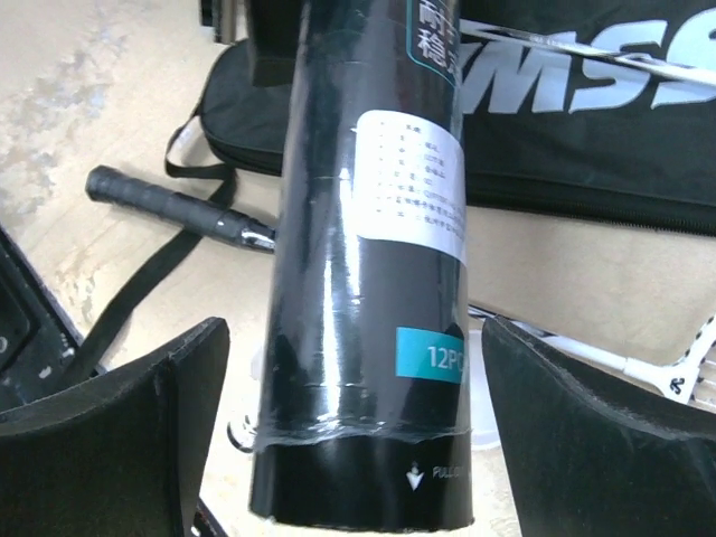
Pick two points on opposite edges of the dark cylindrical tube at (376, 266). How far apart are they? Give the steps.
Actual size ≈ 5.7 cm
Edge pixels: (275, 266), (464, 266)
Size in pixels = 464 − 275 = 189 px
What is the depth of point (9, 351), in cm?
40.5
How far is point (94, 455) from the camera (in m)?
0.07
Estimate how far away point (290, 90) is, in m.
0.34
